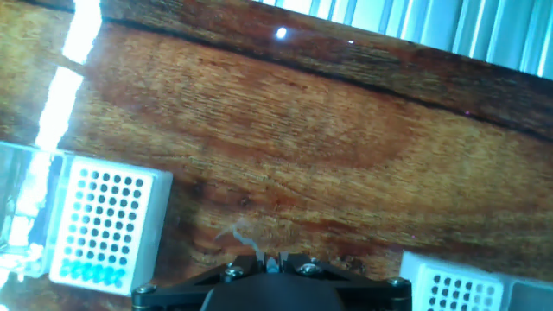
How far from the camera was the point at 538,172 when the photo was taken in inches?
16.99

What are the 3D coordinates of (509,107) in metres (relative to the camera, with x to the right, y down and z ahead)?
(0.254, -0.049, 0.434)

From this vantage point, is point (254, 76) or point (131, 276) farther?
point (254, 76)

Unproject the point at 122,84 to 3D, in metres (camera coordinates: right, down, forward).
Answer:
(-0.172, -0.074, 0.428)

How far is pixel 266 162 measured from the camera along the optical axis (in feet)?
1.401

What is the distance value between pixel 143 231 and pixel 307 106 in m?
0.211

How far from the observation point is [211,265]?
42.1cm

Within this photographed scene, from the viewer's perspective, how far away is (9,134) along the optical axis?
1.386 feet

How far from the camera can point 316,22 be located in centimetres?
43.5

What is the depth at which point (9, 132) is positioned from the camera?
0.422 m

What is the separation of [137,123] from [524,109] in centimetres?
42.6

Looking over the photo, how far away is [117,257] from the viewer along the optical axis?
1.193ft

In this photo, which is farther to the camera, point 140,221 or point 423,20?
point 423,20

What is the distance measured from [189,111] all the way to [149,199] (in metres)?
0.111

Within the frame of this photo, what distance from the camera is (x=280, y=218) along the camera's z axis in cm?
42.5

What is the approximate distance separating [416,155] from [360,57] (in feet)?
0.411

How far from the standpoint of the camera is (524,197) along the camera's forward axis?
0.430 m

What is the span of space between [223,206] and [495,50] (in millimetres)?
349

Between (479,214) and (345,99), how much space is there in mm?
193

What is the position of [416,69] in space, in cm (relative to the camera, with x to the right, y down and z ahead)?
(15.3, -9.1, 43.4)

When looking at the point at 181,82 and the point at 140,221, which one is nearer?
the point at 140,221
